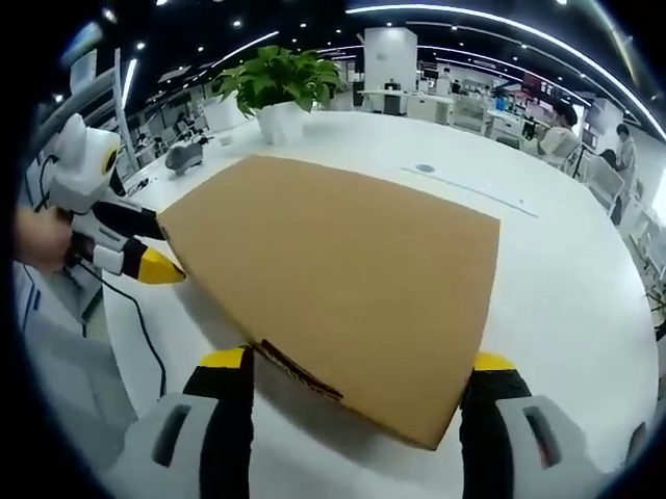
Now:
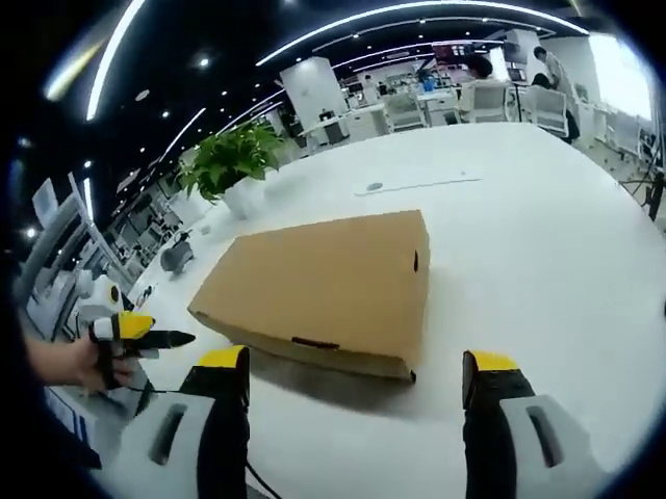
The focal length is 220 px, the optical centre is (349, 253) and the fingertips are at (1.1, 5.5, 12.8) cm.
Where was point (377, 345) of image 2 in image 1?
[391, 417]
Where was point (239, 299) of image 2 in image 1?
[213, 233]
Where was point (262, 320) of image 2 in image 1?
[229, 282]
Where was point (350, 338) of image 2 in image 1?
[355, 386]
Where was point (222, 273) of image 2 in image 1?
[211, 188]
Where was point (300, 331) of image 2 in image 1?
[280, 333]
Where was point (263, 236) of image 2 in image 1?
[283, 162]
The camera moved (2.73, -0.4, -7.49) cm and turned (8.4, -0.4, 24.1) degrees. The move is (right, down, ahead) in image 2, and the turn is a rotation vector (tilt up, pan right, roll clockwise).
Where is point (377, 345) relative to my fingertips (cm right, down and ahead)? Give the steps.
Same point in image 1: (391, 417)
Lens distortion: too large to triangulate
Estimated depth ≈ 12.4 cm
Right of the camera ≈ 1.7 cm
Down from the camera ≈ 5.6 cm
From the fingertips = (right, down, depth) - fingertips = (1.7, 5.6, 12.4) - (1.1, 5.5, 12.8) = (0.6, 0.1, -0.4) cm
Is that point where the fingertips would close? yes
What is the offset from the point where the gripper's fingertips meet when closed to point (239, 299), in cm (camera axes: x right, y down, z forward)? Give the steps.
Same point in image 1: (213, 233)
Lens distortion: too large to triangulate
Estimated depth ≈ 21.0 cm
Right of the camera ≈ -11.8 cm
Down from the camera ≈ 5.0 cm
From the fingertips = (right, down, depth) - fingertips = (-11.8, 5.0, 21.0) - (1.1, 5.5, 12.8) = (-12.9, -0.5, 8.2) cm
Is that point where the fingertips would close? no
